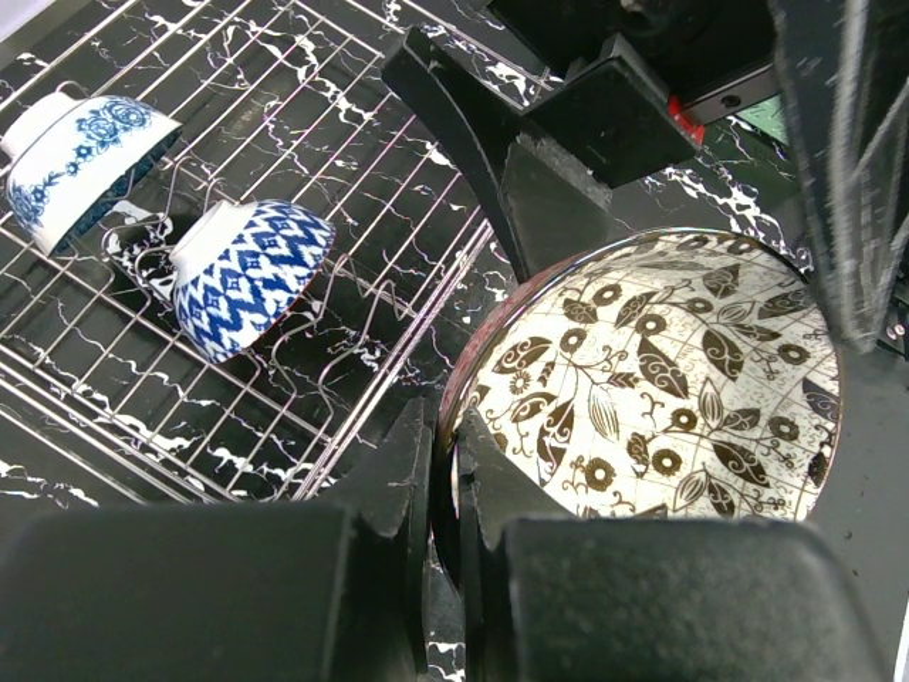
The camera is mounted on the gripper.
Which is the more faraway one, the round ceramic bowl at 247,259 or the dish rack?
dish rack
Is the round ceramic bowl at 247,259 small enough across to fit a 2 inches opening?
nope
